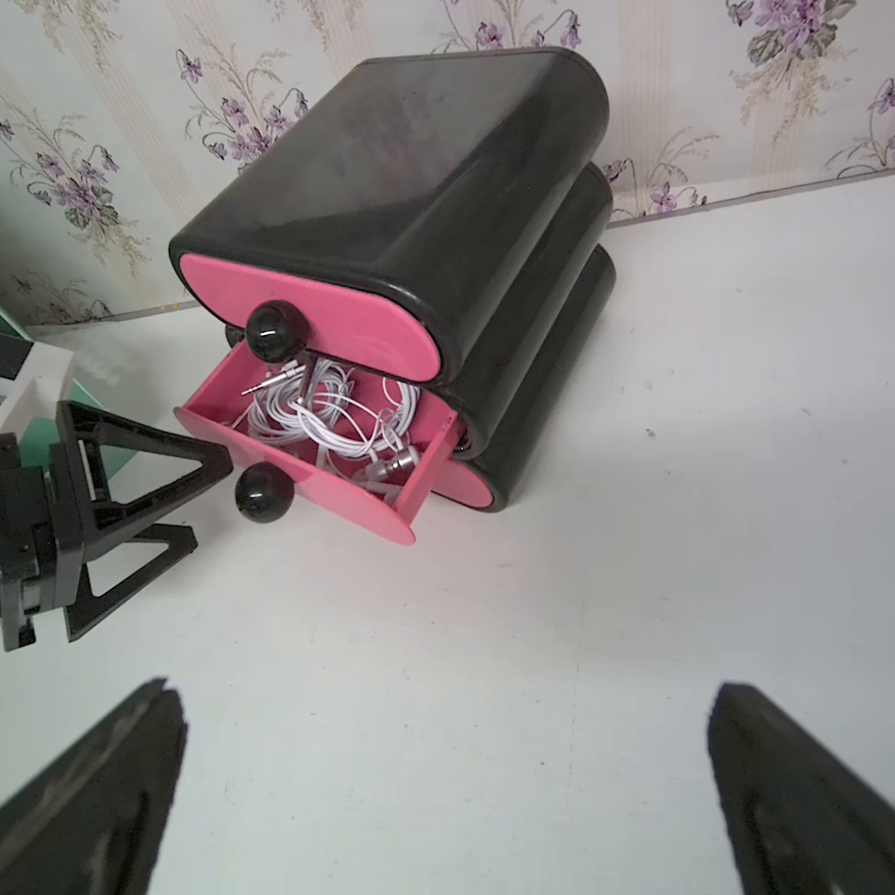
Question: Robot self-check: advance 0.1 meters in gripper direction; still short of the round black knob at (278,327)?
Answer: yes

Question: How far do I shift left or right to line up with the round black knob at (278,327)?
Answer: 0.078 meters left

